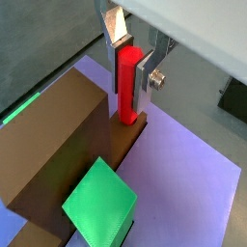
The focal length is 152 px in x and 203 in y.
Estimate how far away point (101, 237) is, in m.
0.074
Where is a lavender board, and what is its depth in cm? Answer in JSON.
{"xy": [183, 164], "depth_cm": 15.2}
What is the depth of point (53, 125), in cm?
7.6
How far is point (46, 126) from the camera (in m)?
0.076
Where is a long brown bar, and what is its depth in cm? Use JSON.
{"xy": [58, 135], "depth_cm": 7.4}
